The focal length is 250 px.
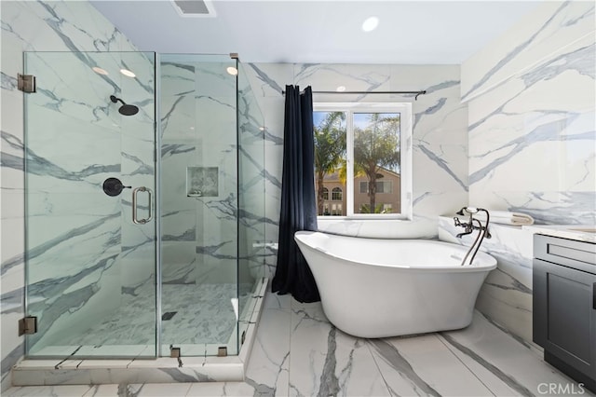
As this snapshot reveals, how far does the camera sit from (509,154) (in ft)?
7.21

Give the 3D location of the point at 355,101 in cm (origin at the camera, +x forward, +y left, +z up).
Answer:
(267, -60, 102)

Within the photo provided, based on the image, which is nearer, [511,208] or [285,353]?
[285,353]

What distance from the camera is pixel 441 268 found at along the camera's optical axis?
1.60 m

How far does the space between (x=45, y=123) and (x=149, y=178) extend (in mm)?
695

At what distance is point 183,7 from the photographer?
5.70 ft

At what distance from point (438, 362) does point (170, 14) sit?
300cm

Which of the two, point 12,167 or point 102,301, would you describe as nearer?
point 12,167

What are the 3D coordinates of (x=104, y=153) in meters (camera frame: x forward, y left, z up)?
(1.64, 1.24, 0.29)

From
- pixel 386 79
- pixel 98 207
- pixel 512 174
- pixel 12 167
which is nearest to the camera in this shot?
pixel 12 167

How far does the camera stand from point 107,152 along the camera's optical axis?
164 centimetres

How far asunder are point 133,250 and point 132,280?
0.20m

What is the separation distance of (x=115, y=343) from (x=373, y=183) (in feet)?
8.35

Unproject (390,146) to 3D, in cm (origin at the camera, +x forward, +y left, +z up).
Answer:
(283, -103, 58)

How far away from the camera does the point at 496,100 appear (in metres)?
2.32

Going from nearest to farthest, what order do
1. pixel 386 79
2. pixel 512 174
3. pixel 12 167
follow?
pixel 12 167, pixel 512 174, pixel 386 79

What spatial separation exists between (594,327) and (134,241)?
2539mm

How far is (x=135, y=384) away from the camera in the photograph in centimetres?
135

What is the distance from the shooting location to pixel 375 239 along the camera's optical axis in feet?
8.47

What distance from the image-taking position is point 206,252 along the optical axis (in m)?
1.58

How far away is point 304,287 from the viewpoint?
2402 millimetres

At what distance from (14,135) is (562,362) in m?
3.24

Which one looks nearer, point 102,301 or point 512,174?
point 102,301
